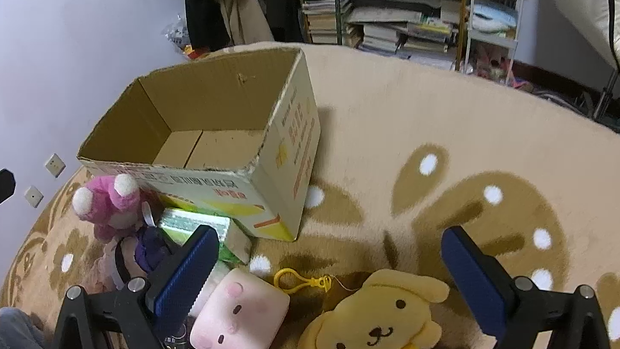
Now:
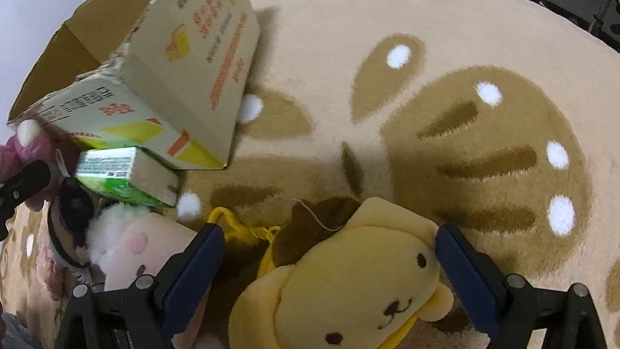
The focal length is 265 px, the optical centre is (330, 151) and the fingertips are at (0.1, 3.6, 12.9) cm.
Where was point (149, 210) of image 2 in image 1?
[225, 264]
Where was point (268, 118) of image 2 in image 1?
[328, 206]
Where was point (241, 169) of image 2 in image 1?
[307, 243]
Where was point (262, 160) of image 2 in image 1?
[324, 238]
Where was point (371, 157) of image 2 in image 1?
[404, 242]
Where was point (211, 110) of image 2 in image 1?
[293, 200]
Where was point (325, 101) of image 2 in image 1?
[372, 198]
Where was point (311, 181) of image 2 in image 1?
[361, 256]
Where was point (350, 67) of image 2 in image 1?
[392, 171]
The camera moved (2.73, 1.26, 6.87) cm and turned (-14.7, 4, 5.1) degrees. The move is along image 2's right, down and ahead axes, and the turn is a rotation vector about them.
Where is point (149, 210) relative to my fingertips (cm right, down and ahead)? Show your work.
Match in image 1: (225, 264)
Lens distortion: too large to triangulate
Depth ~ 15.4 cm
Right of the camera ~ -13.0 cm
Down from the camera ~ 4.3 cm
Offset = (right, down, depth) - fingertips = (-13.0, 4.3, 15.4) - (0.1, 3.6, 12.9) = (-13.1, 0.7, 2.5) cm
Between the fingers? no
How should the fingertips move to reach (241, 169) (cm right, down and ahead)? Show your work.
Match in image 1: (307, 243)
Lens distortion: small
Without the rotation = (307, 243) rotated by (14.7, -4, -5.1) degrees = (295, 174)
Parallax in x = 295 - 241 = 54 px
Pixels from centre = 295 - 330 = -35 px
Depth = (focal length * move right - pixels from centre * move ahead) / parallax = (265 * 2.73 - (-35) * 6.87) / 54 = (723.45 - (-240.45)) / 54 = 963.9 / 54 = 17.8 cm
Right of the camera ~ -6.2 cm
Down from the camera ~ 1.3 cm
Offset = (right, down, depth) - fingertips = (-6.2, 1.3, 17.8) - (0.1, 3.6, 12.9) = (-6.3, -2.3, 4.9) cm
Between the fingers? no
